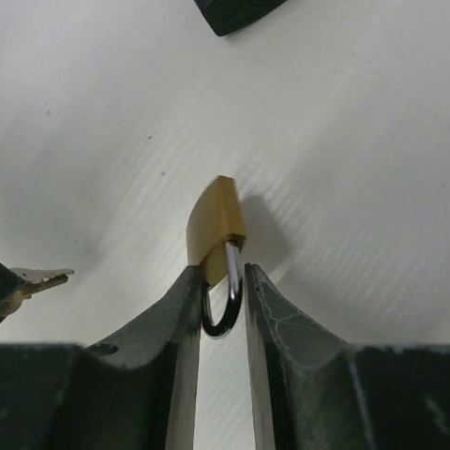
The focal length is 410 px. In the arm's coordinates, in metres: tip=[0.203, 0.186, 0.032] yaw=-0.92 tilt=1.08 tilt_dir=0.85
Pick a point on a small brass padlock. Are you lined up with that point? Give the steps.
Small brass padlock: pixel (214, 230)
Where the gripper would land if it went straight down: (223, 271)
Gap right in the image ≈ 0.000 m
Gap up in the image ≈ 0.014 m
Image right, in the arm's axes = (cos(yaw), sin(yaw)) = (cos(-0.92), sin(-0.92)) = (0.606, -0.796)
Image up, in the arm's axes = (-sin(yaw), cos(yaw)) = (0.796, 0.606)
Move = gap right · image right + gap up · image up = 0.000 · (0.606, -0.796) + 0.014 · (0.796, 0.606) = (0.011, 0.008) m
Target = tip + move = (0.203, 0.186) + (0.011, 0.008) = (0.214, 0.194) m
Distance to move = √(0.011² + 0.008²) = 0.014 m
Lined up (within 0.02 m)? 0.014 < 0.02, so yes
